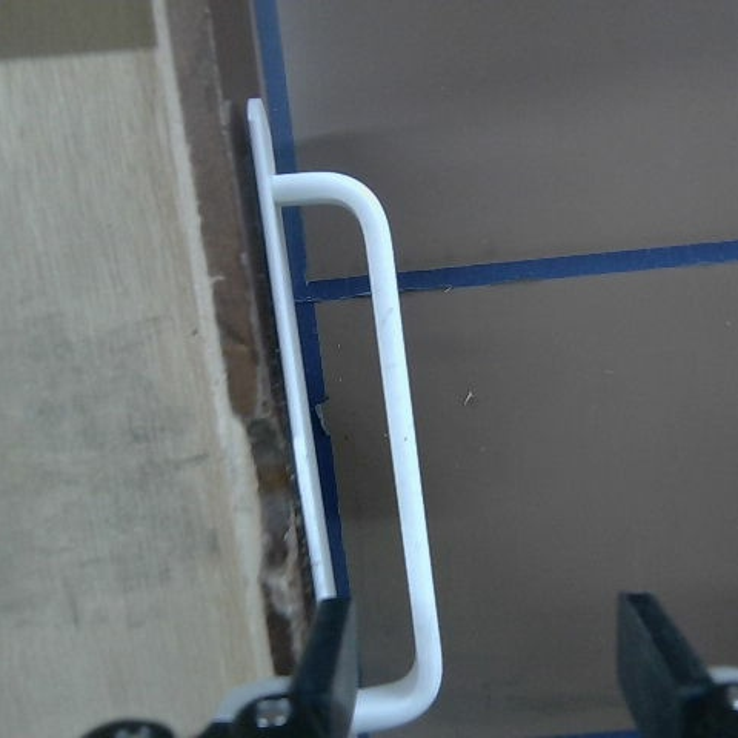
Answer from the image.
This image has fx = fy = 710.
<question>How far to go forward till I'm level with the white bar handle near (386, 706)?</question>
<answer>5.5 cm.</answer>
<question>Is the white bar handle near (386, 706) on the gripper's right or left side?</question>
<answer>Left.</answer>
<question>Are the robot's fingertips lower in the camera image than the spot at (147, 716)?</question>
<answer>No.</answer>
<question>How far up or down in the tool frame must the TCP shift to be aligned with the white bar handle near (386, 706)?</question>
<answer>5.1 cm down.</answer>
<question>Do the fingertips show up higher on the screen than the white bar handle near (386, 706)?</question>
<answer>Yes.</answer>
